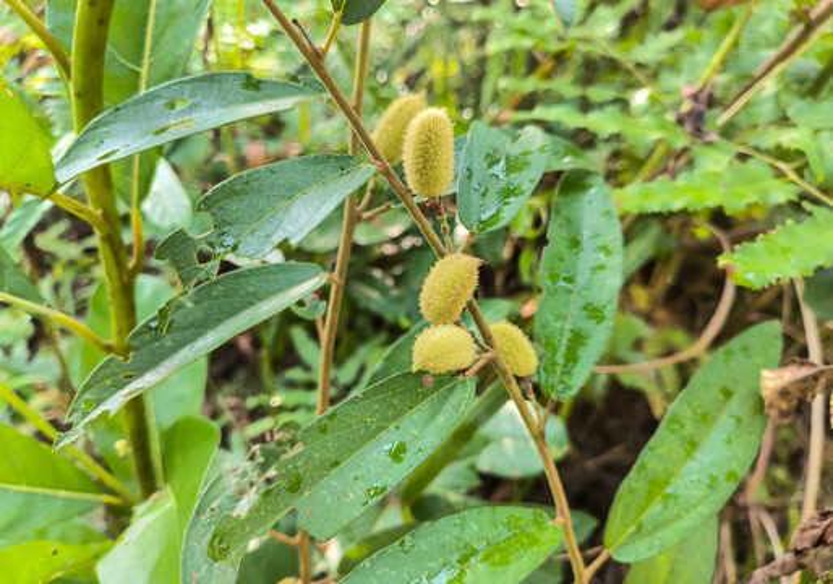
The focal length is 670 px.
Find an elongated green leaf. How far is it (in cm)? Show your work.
Position in the image: (350, 458)
Endpoints: (211, 555), (470, 380)
Apparent span = √((470 - 211)² + (555 - 380)²) = 313 px
Actual span ≈ 7.5 cm
Depth = focal length · actual span / apparent span = 670 · 7.5 / 313 = 16.1 cm
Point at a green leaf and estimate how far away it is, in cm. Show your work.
Position in the image: (188, 334)
Endpoints: (55, 442), (318, 266)
Apparent span = √((318 - 55)² + (442 - 266)²) = 316 px
Actual span ≈ 7.8 cm
Depth = focal length · actual span / apparent span = 670 · 7.8 / 316 = 16.5 cm
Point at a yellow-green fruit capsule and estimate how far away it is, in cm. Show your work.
Position in the image: (430, 153)
Endpoints: (427, 197), (431, 107)
Apparent span = √((431 - 427)² + (197 - 107)²) = 90 px
Actual span ≈ 2.2 cm
Depth = focal length · actual span / apparent span = 670 · 2.2 / 90 = 16.4 cm
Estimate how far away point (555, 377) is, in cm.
20.1
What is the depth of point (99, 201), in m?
0.194
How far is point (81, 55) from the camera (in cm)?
17.2
